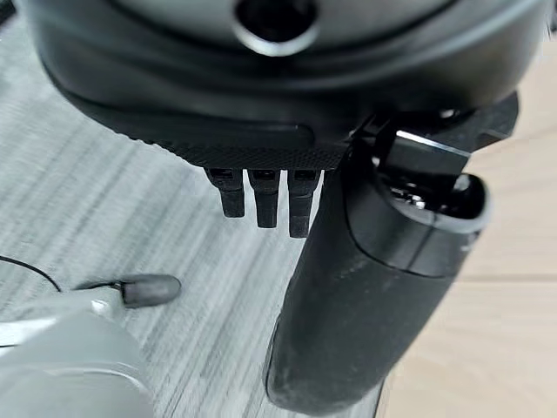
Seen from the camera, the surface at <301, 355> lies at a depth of 3.1 in.
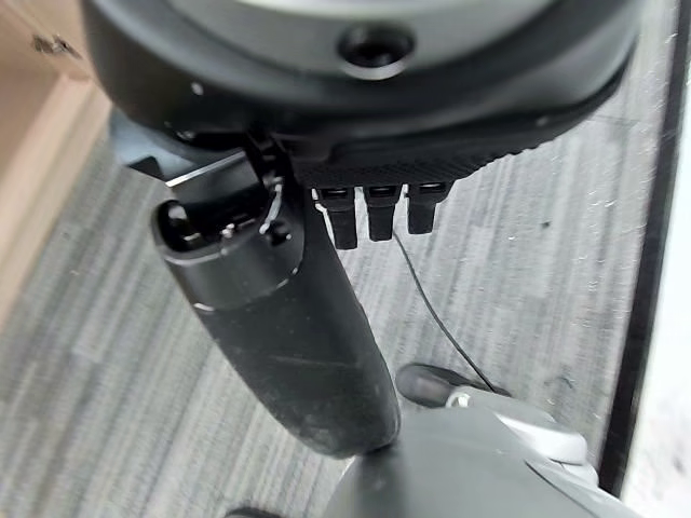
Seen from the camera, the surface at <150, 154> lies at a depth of 2.6 in.
